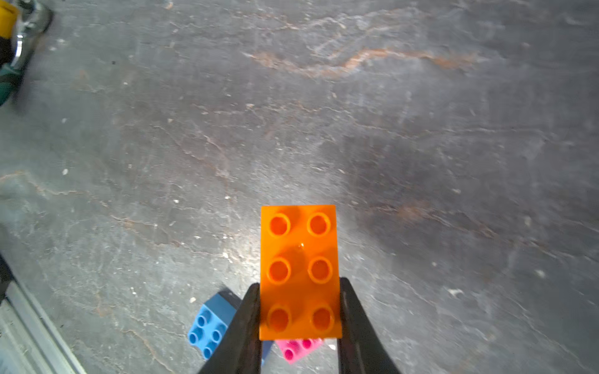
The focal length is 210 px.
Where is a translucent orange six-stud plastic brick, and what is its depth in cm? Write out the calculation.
Position in the image: (298, 250)
Edges: (261, 273), (338, 270)
Apparent span = √((338 - 261)² + (273 - 270)²) = 77 px
True span ≈ 3.1 cm
Depth = focal length · true span / apparent span = 210 · 3.1 / 77 = 8.5 cm
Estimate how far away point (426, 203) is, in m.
0.145
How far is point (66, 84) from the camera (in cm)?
26.0
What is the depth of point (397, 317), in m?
0.149
